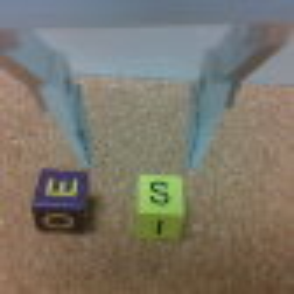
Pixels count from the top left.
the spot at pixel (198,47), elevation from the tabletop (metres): 0.032
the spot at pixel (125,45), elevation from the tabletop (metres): 0.031
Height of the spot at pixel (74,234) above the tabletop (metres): 0.000
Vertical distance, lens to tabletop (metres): 0.257
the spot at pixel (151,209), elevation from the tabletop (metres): 0.034
